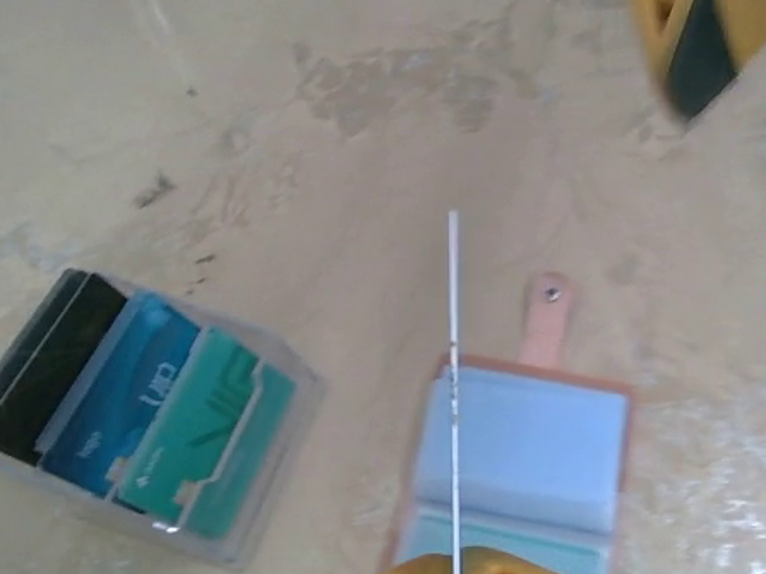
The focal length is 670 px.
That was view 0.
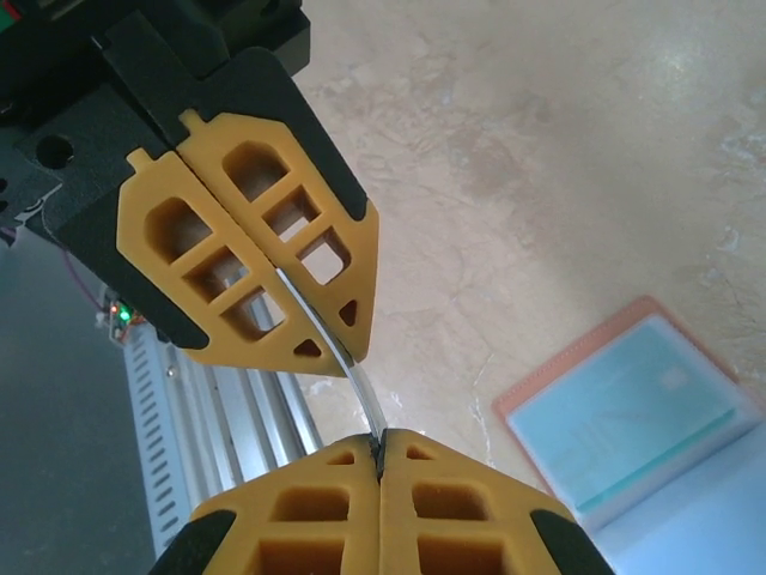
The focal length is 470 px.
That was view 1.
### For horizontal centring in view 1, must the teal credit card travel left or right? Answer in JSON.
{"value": "left"}

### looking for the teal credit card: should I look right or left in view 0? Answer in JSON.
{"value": "left"}

